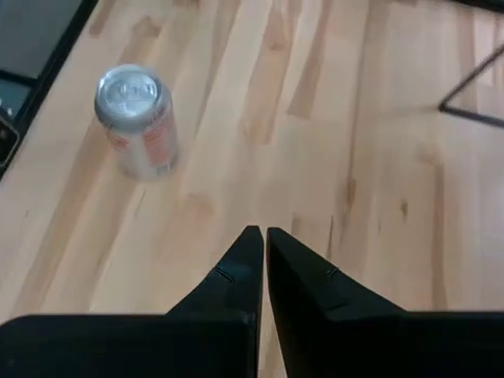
the silver Diet Coke can est. width	2.4 inches
more remote of the black shelf leg and the silver Diet Coke can	the black shelf leg
